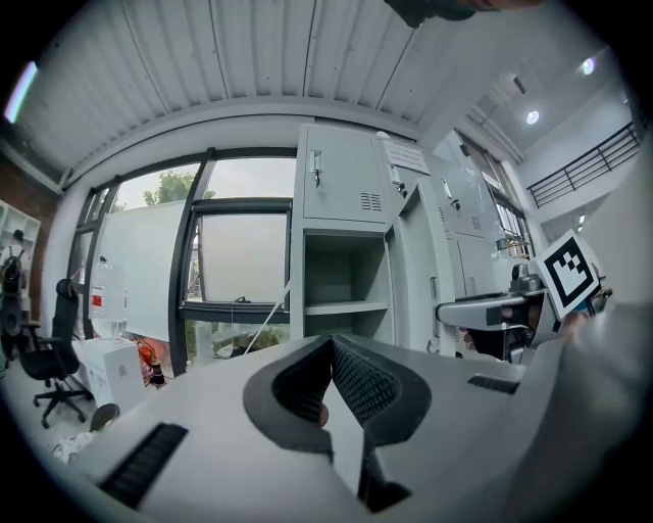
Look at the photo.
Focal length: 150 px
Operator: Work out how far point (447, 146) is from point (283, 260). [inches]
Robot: Approx. 100.3 in
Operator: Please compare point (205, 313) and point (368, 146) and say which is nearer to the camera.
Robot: Point (368, 146)
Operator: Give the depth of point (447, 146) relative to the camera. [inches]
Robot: Approx. 59.0 in
